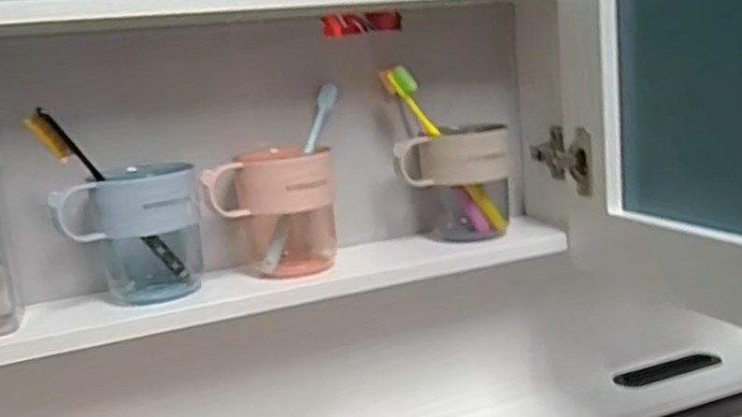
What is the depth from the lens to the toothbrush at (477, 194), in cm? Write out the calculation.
Opposite edges: (389, 68), (498, 231)
True span across the line of sight ≈ 18.3 cm
Span in pixels = sqrt((498 - 389)^2 + (231 - 68)^2) = 196 px
Focal length ≈ 730 px
Distance from the camera = focal length * true span / span in pixels = 730 * 18.3 / 196 = 68.2 cm
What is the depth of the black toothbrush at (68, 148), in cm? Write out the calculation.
Opposite edges: (32, 114), (189, 274)
True span across the line of sight ≈ 17.7 cm
Span in pixels = sqrt((189 - 32)^2 + (274 - 114)^2) = 224 px
Distance from the camera = focal length * true span / span in pixels = 730 * 17.7 / 224 = 57.7 cm
